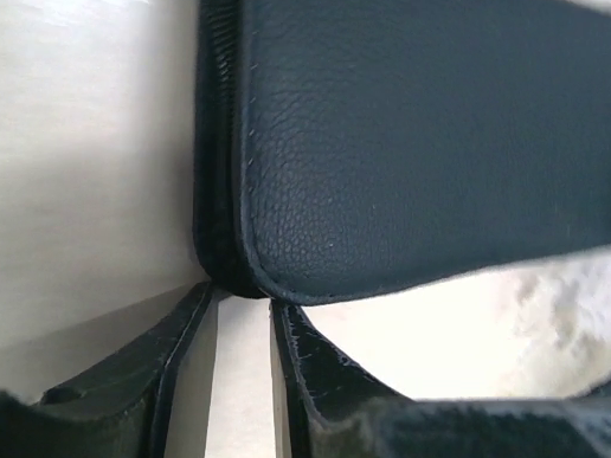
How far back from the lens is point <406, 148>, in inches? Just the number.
5.5

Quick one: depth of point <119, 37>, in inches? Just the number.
4.4

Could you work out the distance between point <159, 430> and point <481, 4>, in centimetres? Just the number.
14.1

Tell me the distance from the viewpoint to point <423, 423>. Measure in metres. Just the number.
0.033

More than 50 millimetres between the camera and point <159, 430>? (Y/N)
Y.

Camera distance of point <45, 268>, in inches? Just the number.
4.7

